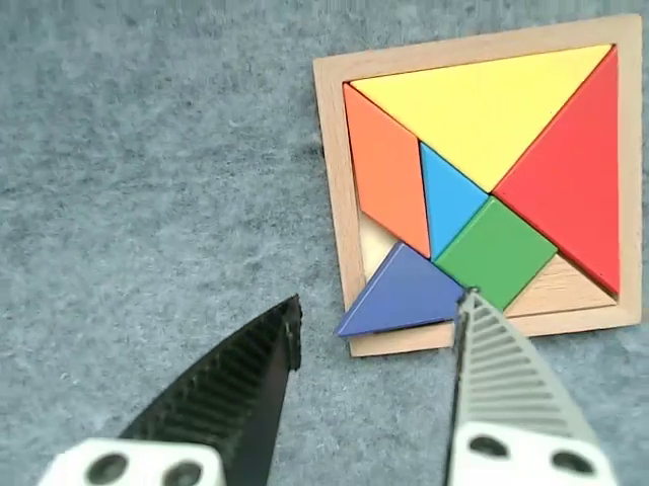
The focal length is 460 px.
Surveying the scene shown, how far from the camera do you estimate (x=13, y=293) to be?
199mm

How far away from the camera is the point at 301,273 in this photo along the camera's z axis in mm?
195

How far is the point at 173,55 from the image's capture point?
17.8 cm

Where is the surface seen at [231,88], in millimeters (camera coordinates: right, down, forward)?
(-37, -61, 180)

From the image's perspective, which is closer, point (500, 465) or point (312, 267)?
point (500, 465)

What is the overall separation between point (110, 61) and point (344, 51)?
0.298ft

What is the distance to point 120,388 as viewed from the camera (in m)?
0.205

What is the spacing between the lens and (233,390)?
95 mm

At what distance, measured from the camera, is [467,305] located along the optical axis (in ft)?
0.384

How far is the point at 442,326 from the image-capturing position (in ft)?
0.629

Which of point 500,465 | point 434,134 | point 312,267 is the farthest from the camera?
point 312,267

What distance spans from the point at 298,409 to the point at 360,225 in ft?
0.289

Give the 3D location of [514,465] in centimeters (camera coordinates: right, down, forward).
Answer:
(2.9, 3.4, 7.0)

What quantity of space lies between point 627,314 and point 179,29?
210 mm

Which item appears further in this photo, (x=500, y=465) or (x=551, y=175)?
(x=551, y=175)

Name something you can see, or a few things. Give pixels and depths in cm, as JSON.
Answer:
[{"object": "indigo triangle", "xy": [407, 292], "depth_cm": 18.4}, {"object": "yellow triangle", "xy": [488, 100], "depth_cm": 17.1}, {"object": "red triangle", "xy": [579, 181], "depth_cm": 17.6}, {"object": "green square", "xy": [498, 254], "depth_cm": 18.1}, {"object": "orange parallelogram", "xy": [385, 173], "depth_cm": 17.7}, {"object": "small blue triangle", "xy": [452, 197], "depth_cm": 17.7}]

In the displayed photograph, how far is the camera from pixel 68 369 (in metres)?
0.204

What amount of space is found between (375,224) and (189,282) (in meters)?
0.083
